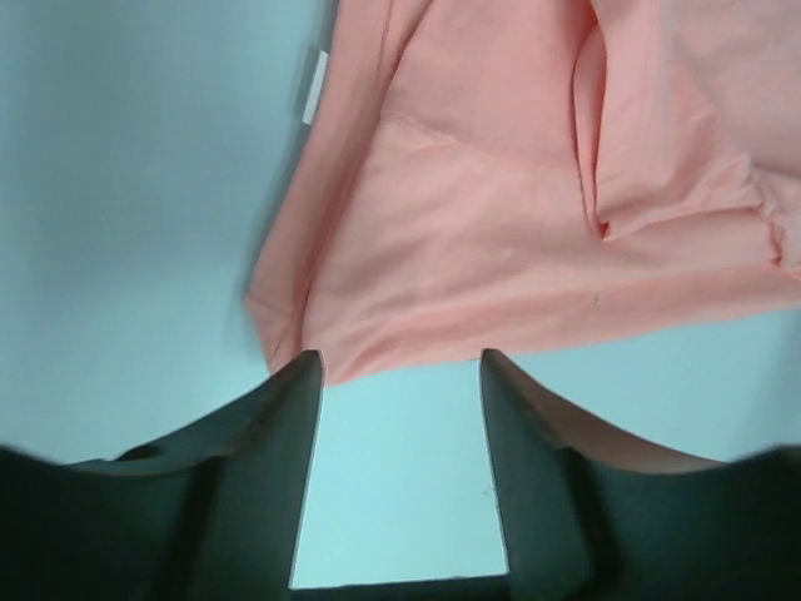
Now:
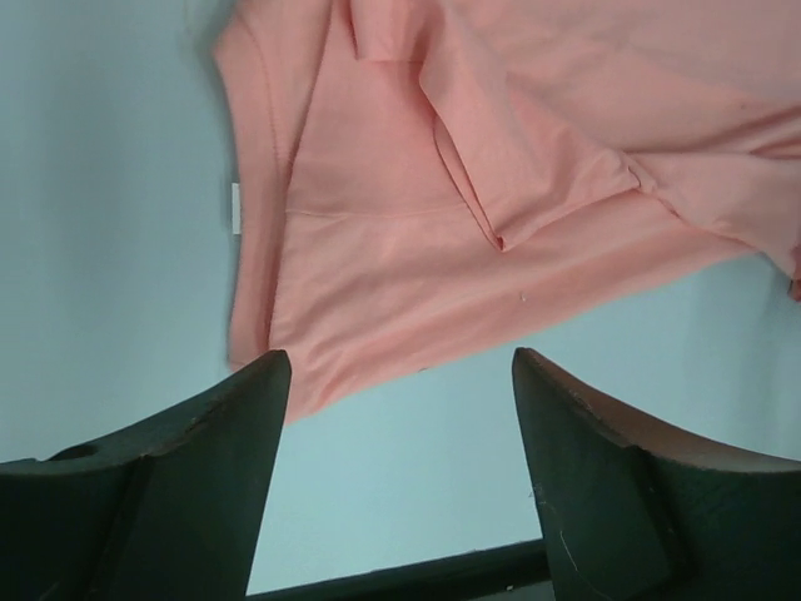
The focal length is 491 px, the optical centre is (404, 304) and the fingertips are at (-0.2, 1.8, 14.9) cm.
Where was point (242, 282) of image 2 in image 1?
[294, 191]
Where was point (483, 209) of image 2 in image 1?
[596, 184]
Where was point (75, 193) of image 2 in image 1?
out of view
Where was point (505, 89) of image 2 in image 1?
[671, 42]
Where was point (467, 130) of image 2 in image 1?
[625, 76]
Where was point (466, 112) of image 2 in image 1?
[634, 50]
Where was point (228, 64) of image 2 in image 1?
out of view
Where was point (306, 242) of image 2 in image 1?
[394, 161]
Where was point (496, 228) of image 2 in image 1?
[602, 211]
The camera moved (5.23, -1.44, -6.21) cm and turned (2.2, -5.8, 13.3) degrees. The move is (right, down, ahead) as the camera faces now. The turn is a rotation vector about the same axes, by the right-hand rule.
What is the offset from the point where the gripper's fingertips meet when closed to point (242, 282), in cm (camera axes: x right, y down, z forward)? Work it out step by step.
Same point in image 1: (294, 191)
Lens distortion: small
Corrected for the turn = (294, 191) rotated by (-2.2, 5.8, -13.3) degrees = (325, 234)
Disparity in x = 325 − 242 = 83 px
Pixels from centre = 325 − 404 = -79 px
Depth = (focal length × move right − pixels from centre × move ahead) / disparity = (491 × 5.23 − (-79) × (-6.21)) / 83 = (2567.93 − 490.59) / 83 = 2077.34 / 83 = 25.0 cm
Right of the camera = (x − centre x) × depth / focal length = (242 − 404) × 25.0 / 491 = -8.2 cm
Down from the camera = (y − centre y) × depth / focal length = (282 − 304) × 25.0 / 491 = -1.1 cm
From the fingertips = (right, down, depth) − fingertips = (-8.2, -1.1, 25.0) − (-0.2, 1.8, 14.9) = (-8.0, -2.9, 10.1) cm
Between the fingers? no
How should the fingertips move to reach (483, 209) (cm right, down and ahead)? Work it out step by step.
Same point in image 1: (596, 184)
Lens distortion: small
Corrected for the turn = (596, 184) rotated by (-2.2, 5.8, -13.3) degrees = (621, 151)
Disparity in x = 621 − 483 = 138 px
Pixels from centre = 621 − 404 = 217 px
Depth = (focal length × move right − pixels from centre × move ahead) / disparity = (491 × 5.23 − 217 × (-6.21)) / 138 = (2567.93 − (-1347.57)) / 138 = 3915.5 / 138 = 28.4 cm
Right of the camera = (x − centre x) × depth / focal length = (483 − 404) × 28.4 / 491 = 4.6 cm
Down from the camera = (y − centre y) × depth / focal length = (209 − 304) × 28.4 / 491 = -5.5 cm
From the fingertips = (right, down, depth) − fingertips = (4.6, -5.5, 28.4) − (-0.2, 1.8, 14.9) = (4.8, -7.3, 13.5) cm
Between the fingers? no
